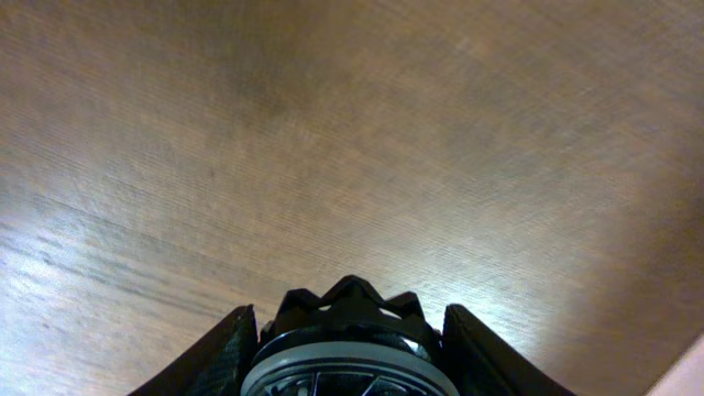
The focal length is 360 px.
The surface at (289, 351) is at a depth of 7.7 centimeters.
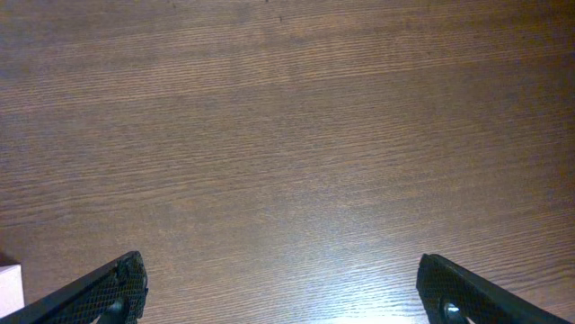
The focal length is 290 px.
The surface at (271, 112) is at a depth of 30.6 centimeters.
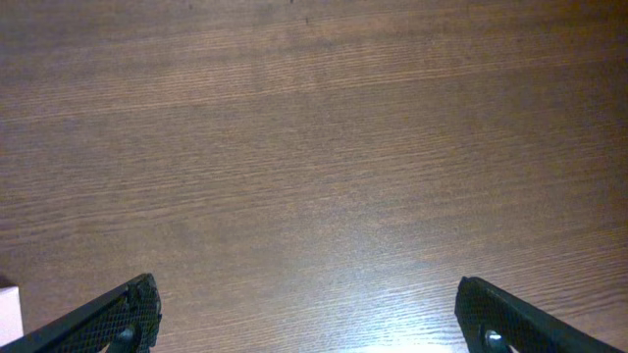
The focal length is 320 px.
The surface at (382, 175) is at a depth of 31.5 centimeters.
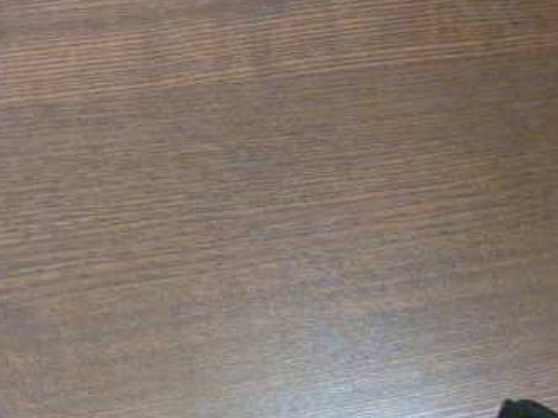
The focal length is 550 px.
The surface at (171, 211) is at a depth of 29.7 centimeters.
